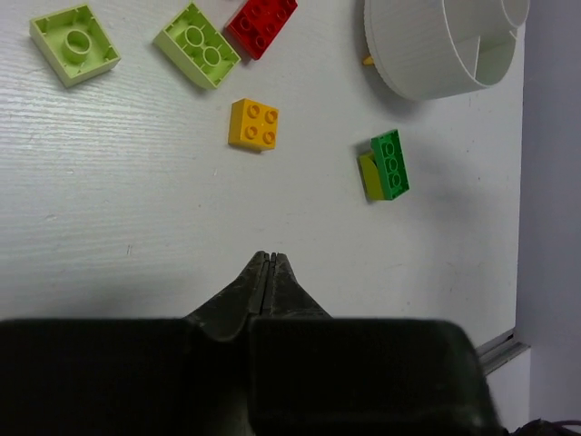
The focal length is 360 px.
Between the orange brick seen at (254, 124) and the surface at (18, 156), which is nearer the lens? The surface at (18, 156) and the orange brick seen at (254, 124) differ in depth, and the closer of them is the surface at (18, 156).
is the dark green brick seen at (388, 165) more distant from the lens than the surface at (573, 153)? No.
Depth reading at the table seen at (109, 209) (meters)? The depth of the table seen at (109, 209) is 0.227 m.
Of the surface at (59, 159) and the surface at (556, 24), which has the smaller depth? The nearer to the camera, of the surface at (59, 159) and the surface at (556, 24), is the surface at (59, 159).
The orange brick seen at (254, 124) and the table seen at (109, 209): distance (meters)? The Euclidean distance from the orange brick seen at (254, 124) to the table seen at (109, 209) measures 0.117 m.
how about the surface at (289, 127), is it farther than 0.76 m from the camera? No.
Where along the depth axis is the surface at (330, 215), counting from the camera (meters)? As far as I can tell, the surface at (330, 215) is 0.345 m from the camera.
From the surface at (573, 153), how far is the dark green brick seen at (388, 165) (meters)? The real-world distance between the surface at (573, 153) and the dark green brick seen at (388, 165) is approximately 0.468 m.
